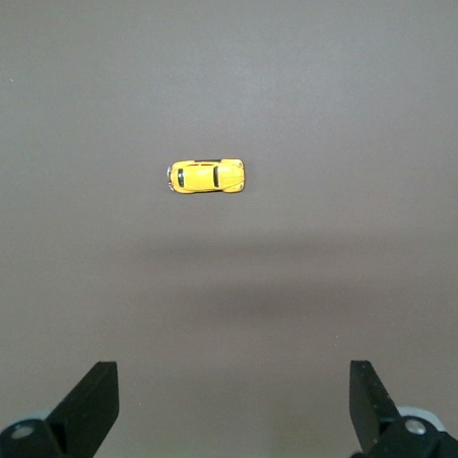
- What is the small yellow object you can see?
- It is a toy car.
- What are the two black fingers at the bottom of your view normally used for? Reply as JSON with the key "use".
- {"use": "gripping objects"}
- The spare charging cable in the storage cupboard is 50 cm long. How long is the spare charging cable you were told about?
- The spare charging cable is 50 cm long.
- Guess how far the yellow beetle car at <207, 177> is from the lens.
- About 21.7 inches.
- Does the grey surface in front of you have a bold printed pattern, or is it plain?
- The grey surface is plain, with no bold printed pattern.
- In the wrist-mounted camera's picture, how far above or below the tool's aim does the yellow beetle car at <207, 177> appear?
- Shift 3.4 inches up to line up.
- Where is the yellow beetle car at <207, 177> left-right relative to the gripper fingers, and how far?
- That's 2.5 inches to the left.
